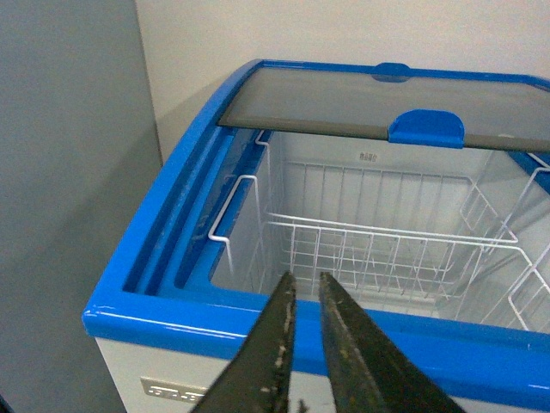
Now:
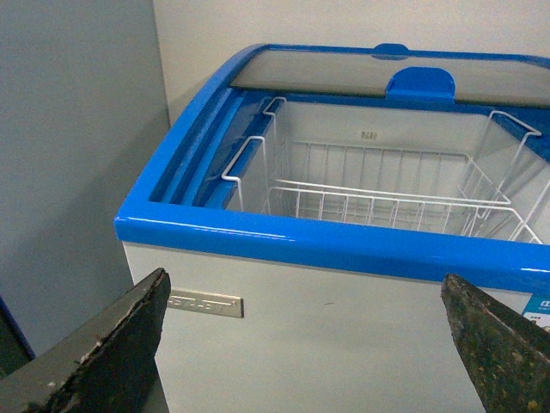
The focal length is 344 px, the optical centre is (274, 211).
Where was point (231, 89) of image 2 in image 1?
[220, 128]
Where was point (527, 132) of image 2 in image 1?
[537, 166]
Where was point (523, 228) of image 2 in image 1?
[532, 272]
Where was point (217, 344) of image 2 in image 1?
out of view
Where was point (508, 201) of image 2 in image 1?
[515, 239]
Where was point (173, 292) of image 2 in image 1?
[153, 384]
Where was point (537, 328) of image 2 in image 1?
on the gripper
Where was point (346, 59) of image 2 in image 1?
[345, 82]
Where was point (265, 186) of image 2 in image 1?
[257, 224]
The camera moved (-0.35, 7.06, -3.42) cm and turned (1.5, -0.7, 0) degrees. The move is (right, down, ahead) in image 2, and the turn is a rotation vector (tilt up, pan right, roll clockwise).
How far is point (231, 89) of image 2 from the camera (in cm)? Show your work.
In image 1: (220, 128)
Lens distortion: small
With the camera's turn undone = (220, 128) rotated by (-1.5, 0.7, 0) degrees = (225, 138)
Shift in y = 138 - 89 = 49 px
Pixels from centre = 138 - 211 = -73 px
Depth = (focal length · move down - pixels from centre · move ahead) / shift = (344 · 7.06 - (-73) · (-3.42)) / 49 = (2428.64 - 249.66) / 49 = 2178.98 / 49 = 44.5 cm
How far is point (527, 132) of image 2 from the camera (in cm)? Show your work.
In image 1: (537, 166)
Lens distortion: small
With the camera's turn undone = (537, 166) rotated by (-1.5, 0.7, 0) degrees = (543, 175)
Shift in y = 175 - 132 = 43 px
Pixels from centre = 175 - 211 = -36 px
Depth = (focal length · move down - pixels from centre · move ahead) / shift = (344 · 7.06 - (-36) · (-3.42)) / 43 = (2428.64 - 123.12) / 43 = 2305.52 / 43 = 53.6 cm
